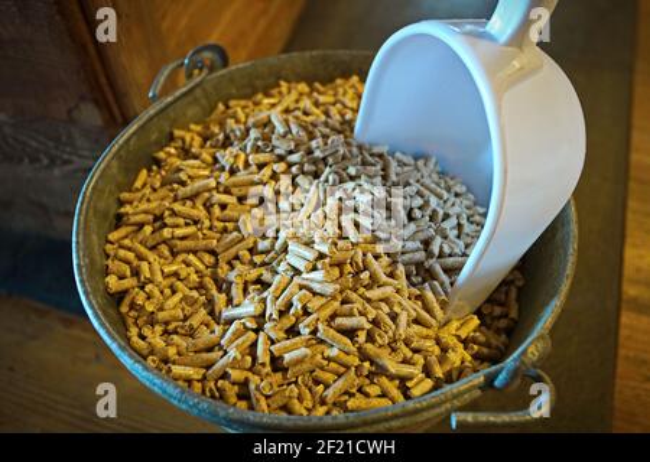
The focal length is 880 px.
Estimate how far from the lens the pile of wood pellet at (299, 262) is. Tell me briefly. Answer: The camera is separated from the pile of wood pellet at (299, 262) by 0.440 m.
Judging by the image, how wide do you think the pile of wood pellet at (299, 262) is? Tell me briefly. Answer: The width of the pile of wood pellet at (299, 262) is 0.213 m.
